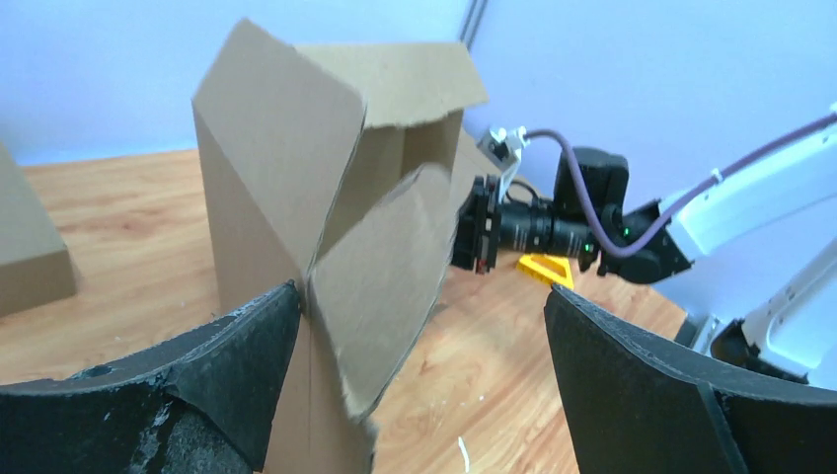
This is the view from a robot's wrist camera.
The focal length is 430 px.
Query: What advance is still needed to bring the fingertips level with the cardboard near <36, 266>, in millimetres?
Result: 132 millimetres
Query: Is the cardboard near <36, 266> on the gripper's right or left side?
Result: left
